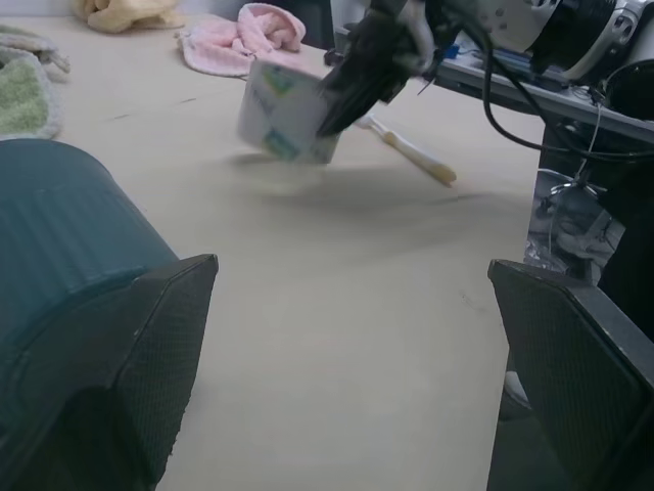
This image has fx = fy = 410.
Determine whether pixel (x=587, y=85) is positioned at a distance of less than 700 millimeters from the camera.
Yep

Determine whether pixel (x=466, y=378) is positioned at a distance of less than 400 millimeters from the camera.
Yep

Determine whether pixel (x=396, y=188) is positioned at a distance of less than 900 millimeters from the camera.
Yep

